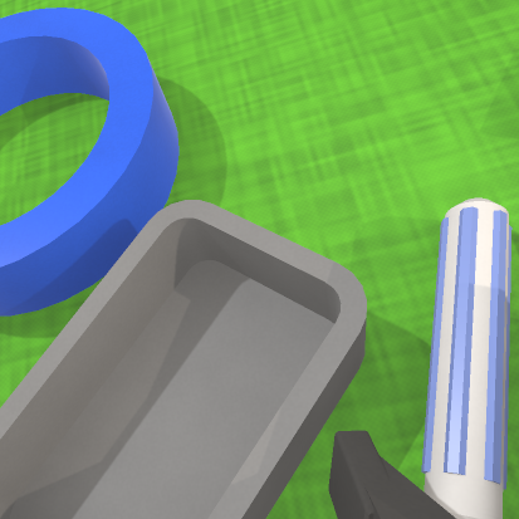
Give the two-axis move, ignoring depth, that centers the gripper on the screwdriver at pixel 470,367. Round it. Right by 6 centimeters, up by 1 centimeter
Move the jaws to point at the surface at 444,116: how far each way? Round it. Right by 8 centimeters, up by 6 centimeters
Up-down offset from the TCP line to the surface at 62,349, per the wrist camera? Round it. Up by 1 centimeter
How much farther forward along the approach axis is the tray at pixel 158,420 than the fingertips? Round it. 3 centimeters
